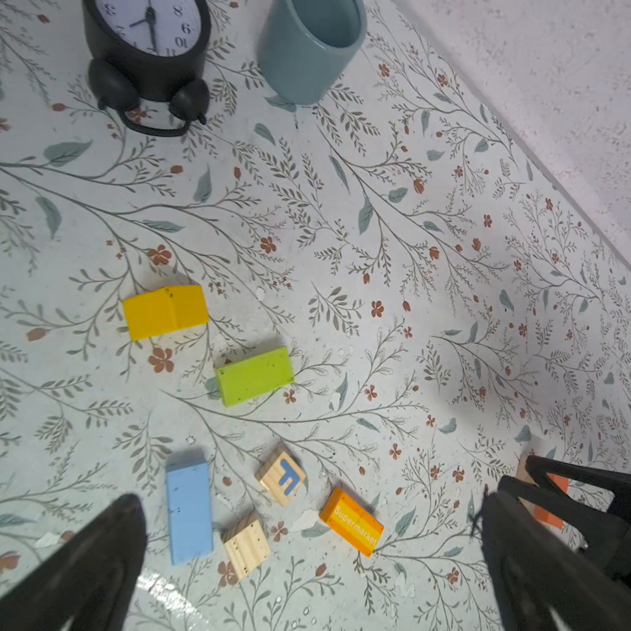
Width-wise, the yellow block @ (159, 312) comes in at 2.9 cm.
The longest visible dimension of the lime-green rectangular wooden block @ (250, 377) is 6.1 cm.
The width of the light blue rectangular wooden block @ (187, 478) is 2.8 cm.
The true width of the lime-green rectangular wooden block @ (250, 377) is 2.9 cm.
Taking depth into account, the light blue rectangular wooden block @ (187, 478) and the plain pale wooden cube @ (247, 546) are 7.0 cm apart.
